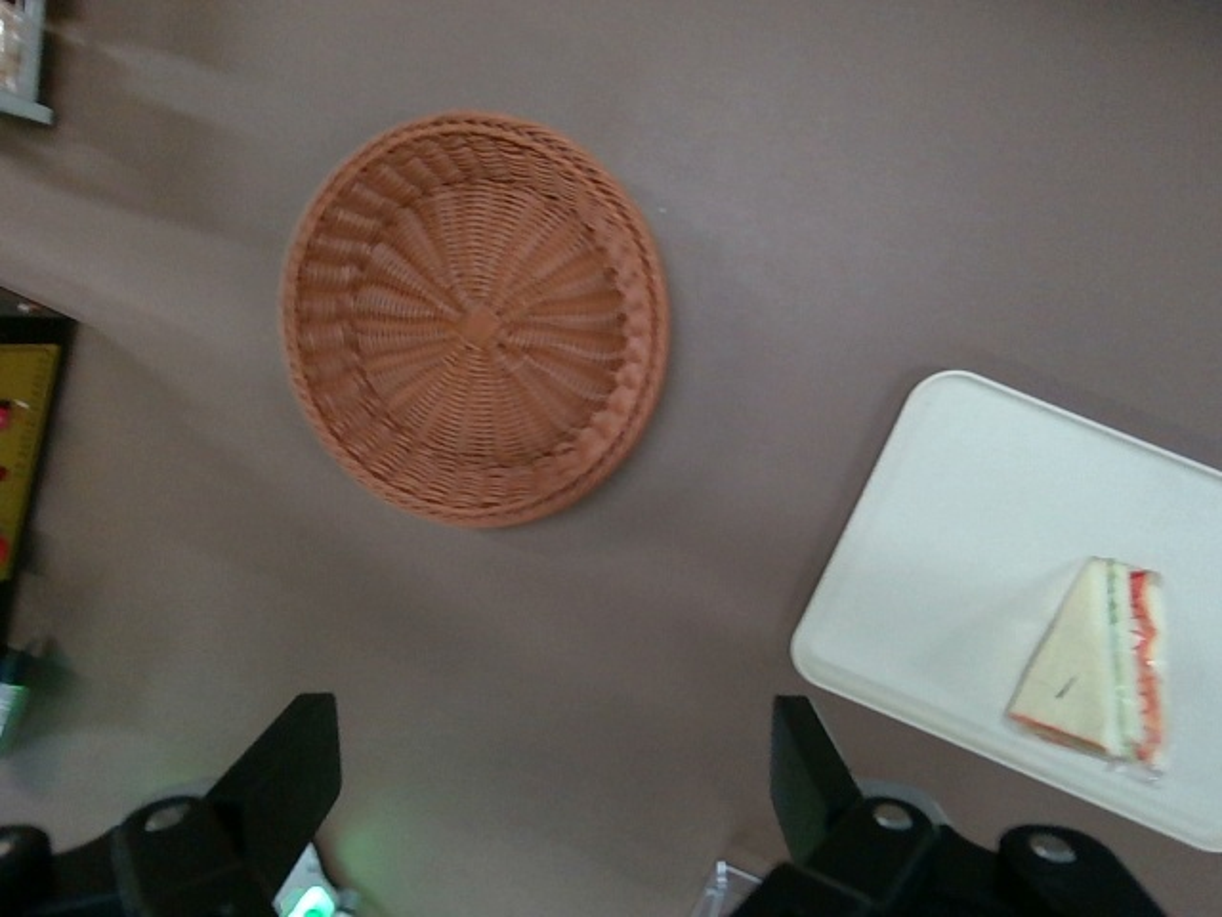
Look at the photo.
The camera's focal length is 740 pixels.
If a pan meant to centre the tray at <999, 488> went the right way but far too far, which edge of the view would the tray at <999, 488> drift toward, right or left?
Answer: Left
With pixel columns counted from the left edge, is the centre column minus the tray at <999, 488>'s column positive or negative?
Answer: Negative
